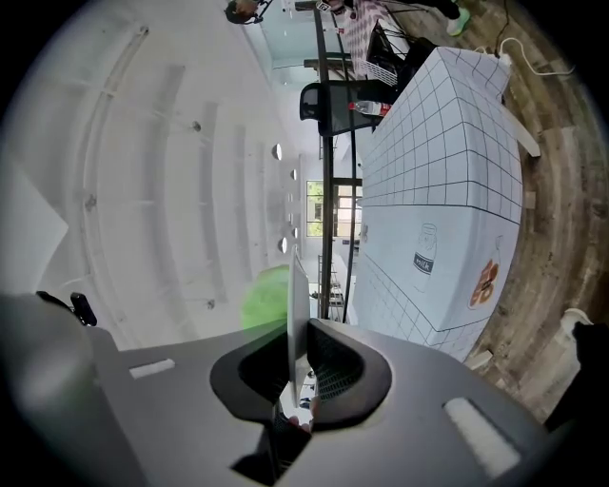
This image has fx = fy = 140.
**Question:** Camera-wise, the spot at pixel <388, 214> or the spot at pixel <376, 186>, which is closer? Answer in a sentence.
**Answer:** That would be the spot at pixel <388, 214>.

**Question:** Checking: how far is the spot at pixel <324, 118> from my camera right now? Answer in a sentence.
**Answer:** The spot at pixel <324, 118> sits about 0.759 metres away.

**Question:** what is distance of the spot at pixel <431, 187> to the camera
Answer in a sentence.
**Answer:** I'd say 0.296 metres.

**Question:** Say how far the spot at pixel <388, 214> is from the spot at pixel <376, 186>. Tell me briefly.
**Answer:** Roughly 0.215 metres.

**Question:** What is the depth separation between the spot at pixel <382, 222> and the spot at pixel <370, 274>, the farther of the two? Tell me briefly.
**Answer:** By about 0.133 metres.

